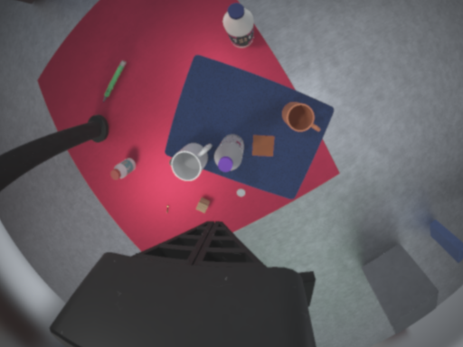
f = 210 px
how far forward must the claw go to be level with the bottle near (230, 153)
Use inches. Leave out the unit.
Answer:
12.7
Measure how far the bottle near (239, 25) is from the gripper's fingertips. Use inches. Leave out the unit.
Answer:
14.4
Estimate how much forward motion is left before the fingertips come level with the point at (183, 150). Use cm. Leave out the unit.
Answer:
38.0
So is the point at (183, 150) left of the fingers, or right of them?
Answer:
left
